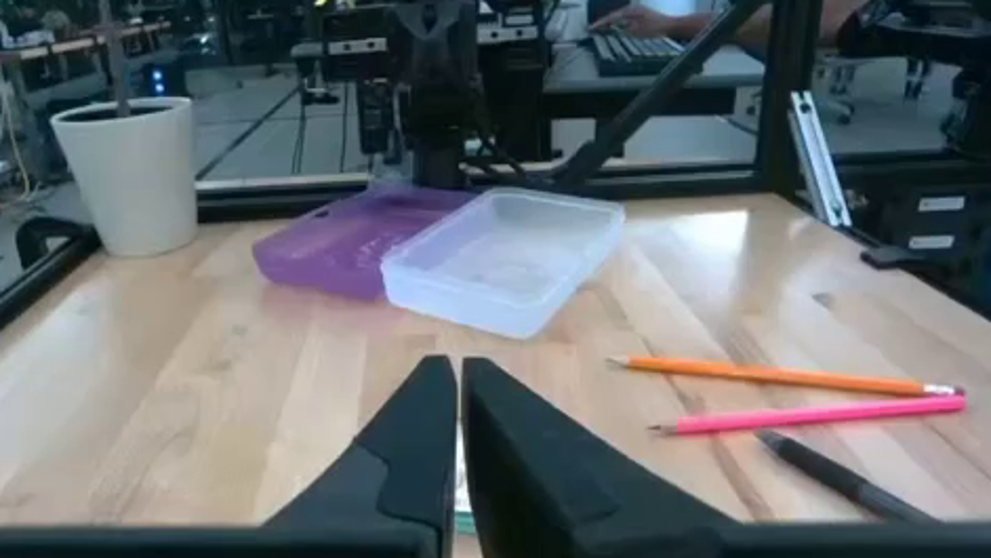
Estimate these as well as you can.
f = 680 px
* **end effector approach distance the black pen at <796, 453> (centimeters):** 19
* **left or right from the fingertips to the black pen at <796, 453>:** right
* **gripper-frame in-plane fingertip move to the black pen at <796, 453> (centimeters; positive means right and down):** [19, 15]
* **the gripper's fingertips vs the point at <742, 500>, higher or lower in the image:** higher
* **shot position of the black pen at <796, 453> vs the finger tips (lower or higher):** lower
